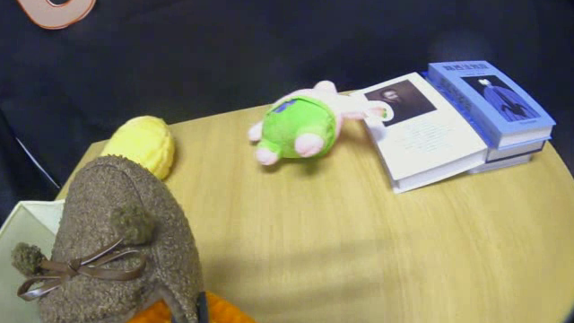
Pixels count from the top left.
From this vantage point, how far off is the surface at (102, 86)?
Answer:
26.5 in.
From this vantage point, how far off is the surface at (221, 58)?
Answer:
26.5 in.
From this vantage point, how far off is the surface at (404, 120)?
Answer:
19.4 in.
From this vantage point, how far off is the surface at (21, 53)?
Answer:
21.4 in.
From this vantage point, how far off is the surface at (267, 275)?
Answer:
14.1 in.
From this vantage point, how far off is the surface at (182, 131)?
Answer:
26.1 in.
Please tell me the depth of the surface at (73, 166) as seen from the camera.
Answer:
It's roughly 32.8 in from the lens.
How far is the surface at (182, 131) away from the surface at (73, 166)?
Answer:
I get 20.8 in.
